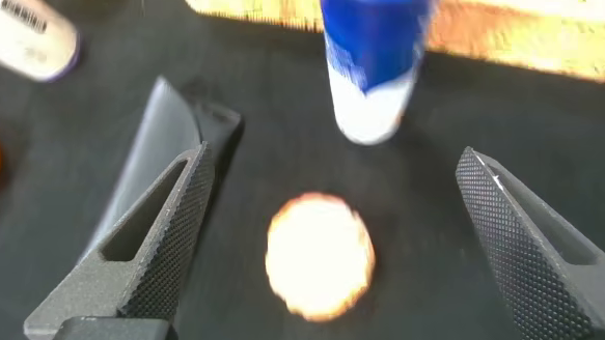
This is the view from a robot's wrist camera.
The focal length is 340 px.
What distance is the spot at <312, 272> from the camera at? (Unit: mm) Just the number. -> 208
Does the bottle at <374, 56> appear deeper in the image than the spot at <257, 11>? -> no
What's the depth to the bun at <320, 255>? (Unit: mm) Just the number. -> 207
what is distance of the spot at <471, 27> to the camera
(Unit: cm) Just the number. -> 22.7
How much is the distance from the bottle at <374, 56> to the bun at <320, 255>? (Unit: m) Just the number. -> 0.123
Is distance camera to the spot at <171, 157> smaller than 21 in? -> yes
